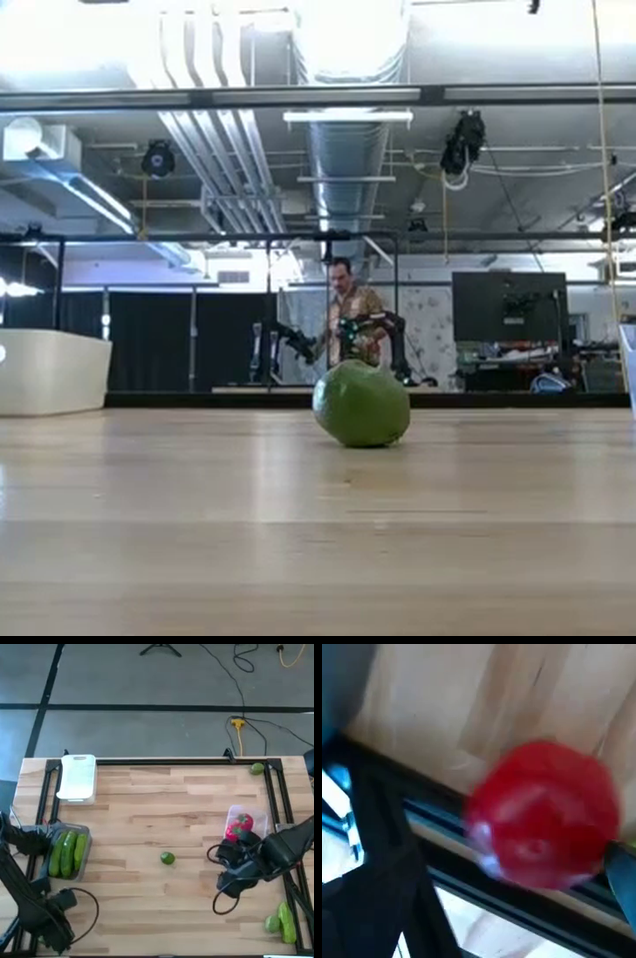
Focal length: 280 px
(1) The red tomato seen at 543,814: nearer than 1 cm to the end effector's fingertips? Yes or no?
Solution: no
